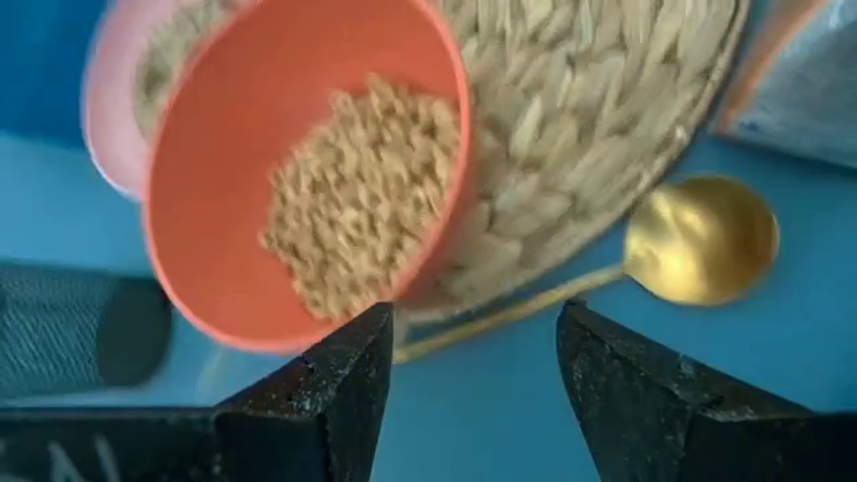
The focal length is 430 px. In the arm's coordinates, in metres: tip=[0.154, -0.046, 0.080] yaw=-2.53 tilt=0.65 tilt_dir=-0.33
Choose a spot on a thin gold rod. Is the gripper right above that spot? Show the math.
Thin gold rod: pixel (608, 275)
Spot straight below the gripper: (539, 314)
Error right in the picture ≈ 0.030 m
Error up in the picture ≈ 0.017 m
Picture right, in the arm's axes = (cos(yaw), sin(yaw)) = (cos(-2.53), sin(-2.53)) = (-0.819, -0.574)
Picture up, in the arm's axes = (-sin(yaw), cos(yaw)) = (0.574, -0.819)
Move = error right · picture right + error up · picture up = 0.030 · (-0.819, -0.574) + 0.017 · (0.574, -0.819) = (-0.015, -0.031) m
Goal = tip + move = (0.154, -0.046) + (-0.015, -0.031) = (0.139, -0.077) m
Distance to move = √((-0.015)² + (-0.031)²) = 0.034 m
Lined up (within 0.02 m)? 0.034 ≥ 0.02, so no
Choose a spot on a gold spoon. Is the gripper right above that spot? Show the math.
Gold spoon: pixel (703, 229)
Spot straight below the gripper: (539, 314)
Error right in the picture ≈ 0.065 m
Error up in the picture ≈ 0.031 m
Picture right, in the arm's axes = (cos(yaw), sin(yaw)) = (cos(-2.53), sin(-2.53)) = (-0.819, -0.574)
Picture up, in the arm's axes = (-sin(yaw), cos(yaw)) = (0.574, -0.819)
Move = error right · picture right + error up · picture up = 0.065 · (-0.819, -0.574) + 0.031 · (0.574, -0.819) = (-0.035, -0.063) m
Goal = tip + move = (0.154, -0.046) + (-0.035, -0.063) = (0.119, -0.109) m
Distance to move = √((-0.035)² + (-0.063)²) = 0.072 m
Lined up (within 0.02 m)? 0.072 ≥ 0.02, so no
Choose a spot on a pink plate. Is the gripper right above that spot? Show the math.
Pink plate: pixel (117, 145)
Spot straight below the gripper: (539, 314)
Error right in the picture ≈ -0.276 m
Error up in the picture ≈ 0.112 m
Picture right, in the arm's axes = (cos(yaw), sin(yaw)) = (cos(-2.53), sin(-2.53)) = (-0.819, -0.574)
Picture up, in the arm's axes = (-sin(yaw), cos(yaw)) = (0.574, -0.819)
Move = error right · picture right + error up · picture up = -0.276 · (-0.819, -0.574) + 0.112 · (0.574, -0.819) = (0.290, 0.067) m
Goal = tip + move = (0.154, -0.046) + (0.290, 0.067) = (0.444, 0.021) m
Distance to move = √(0.290² + 0.067²) = 0.298 m
Lined up (within 0.02 m)? 0.298 ≥ 0.02, so no
